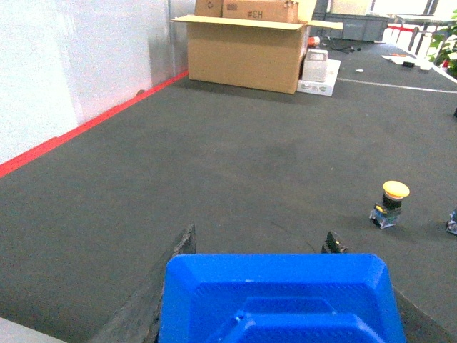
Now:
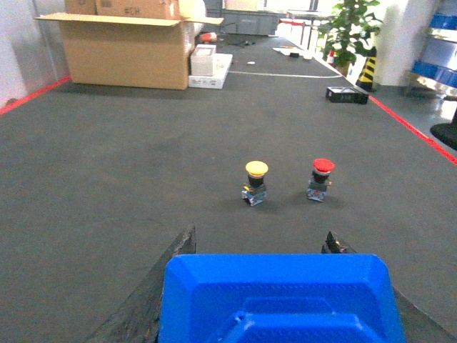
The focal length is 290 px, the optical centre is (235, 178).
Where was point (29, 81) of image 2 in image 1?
[155, 75]
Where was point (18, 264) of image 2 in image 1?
[160, 245]
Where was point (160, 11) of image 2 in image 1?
[282, 15]
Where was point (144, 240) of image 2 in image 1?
[271, 244]
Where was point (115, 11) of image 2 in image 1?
[239, 14]
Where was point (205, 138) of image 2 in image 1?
[320, 146]
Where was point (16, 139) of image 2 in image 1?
[147, 127]
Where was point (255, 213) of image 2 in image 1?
[385, 236]
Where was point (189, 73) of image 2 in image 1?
[300, 78]
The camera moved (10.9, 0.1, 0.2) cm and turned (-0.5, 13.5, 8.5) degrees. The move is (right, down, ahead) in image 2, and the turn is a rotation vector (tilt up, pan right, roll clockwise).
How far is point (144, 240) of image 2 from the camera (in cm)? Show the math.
Match in image 1: (271, 244)
Lens distortion: small
Without the rotation = (271, 244) rotated by (0.5, -13.5, -8.5) degrees = (212, 240)
Shift in x = 212 - 144 = 68 px
Pixels from centre = 212 - 235 = -23 px
Depth = (focal length * move right - pixels from centre * move ahead) / shift = (290 * 10.9 - (-23) * 0.2) / 68 = (3161 - (-4.6)) / 68 = 3165.6 / 68 = 46.6 cm
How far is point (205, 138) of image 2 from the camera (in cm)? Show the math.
Match in image 1: (320, 146)
Lens distortion: small
Without the rotation = (320, 146) rotated by (0.5, -13.5, -8.5) degrees = (244, 138)
Shift in x = 244 - 205 = 39 px
Pixels from centre = 244 - 235 = 9 px
Depth = (focal length * move right - pixels from centre * move ahead) / shift = (290 * 10.9 - 9 * 0.2) / 39 = (3161 - 1.8) / 39 = 3159.2 / 39 = 81.0 cm
